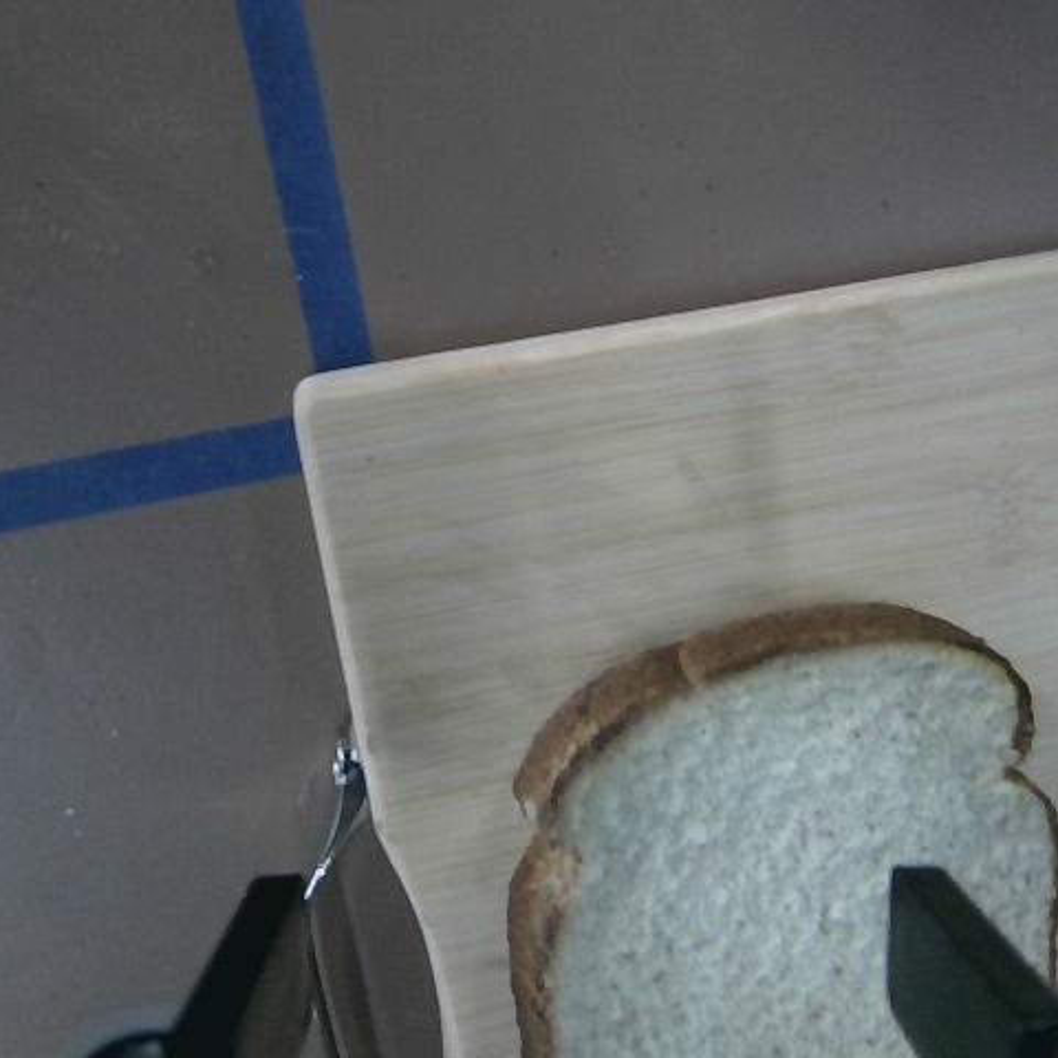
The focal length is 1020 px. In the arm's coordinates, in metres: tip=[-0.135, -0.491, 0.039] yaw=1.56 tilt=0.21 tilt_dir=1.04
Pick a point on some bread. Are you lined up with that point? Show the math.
Bread: at (728, 794)
Where the gripper would land: (574, 863)
Error right in the image ~ 0.028 m
Error up in the image ~ 0.009 m
Image right, in the arm's axes = (cos(yaw), sin(yaw)) = (cos(1.56), sin(1.56)) = (0.011, 1.000)
Image up, in the arm's axes = (-sin(yaw), cos(yaw)) = (-1.000, 0.011)
Move = error right * image right + error up * image up = 0.028 * (0.011, 1.000) + 0.009 * (-1.000, 0.011) = (-0.009, 0.028) m
Goal = tip + move = (-0.135, -0.491) + (-0.009, 0.028) = (-0.144, -0.463) m
Length of the move = sqrt((-0.009)**2 + 0.028**2) = 0.029 m
Lined up (within 0.02 m)? 0.029 >= 0.02, so no
